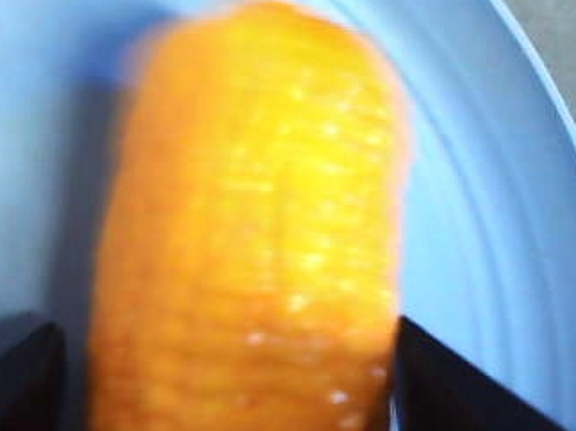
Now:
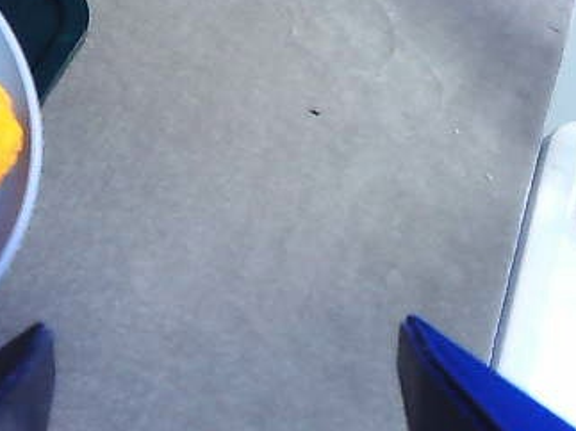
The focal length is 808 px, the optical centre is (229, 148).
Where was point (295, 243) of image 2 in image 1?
hidden
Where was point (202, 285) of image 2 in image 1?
hidden
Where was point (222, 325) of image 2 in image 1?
hidden
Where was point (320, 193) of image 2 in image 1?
hidden
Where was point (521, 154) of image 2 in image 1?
out of view
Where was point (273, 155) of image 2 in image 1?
out of view
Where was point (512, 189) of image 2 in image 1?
out of view
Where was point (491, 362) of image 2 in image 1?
out of view
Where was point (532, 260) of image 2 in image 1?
out of view
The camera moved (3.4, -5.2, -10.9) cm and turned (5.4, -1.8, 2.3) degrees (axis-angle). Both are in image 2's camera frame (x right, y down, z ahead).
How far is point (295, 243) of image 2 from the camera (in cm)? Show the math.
Same point in image 1: hidden, so can't triangulate
Estimated depth ≈ 39.8 cm
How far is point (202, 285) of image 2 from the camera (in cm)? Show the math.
Same point in image 1: hidden, so can't triangulate
Estimated depth ≈ 37.4 cm
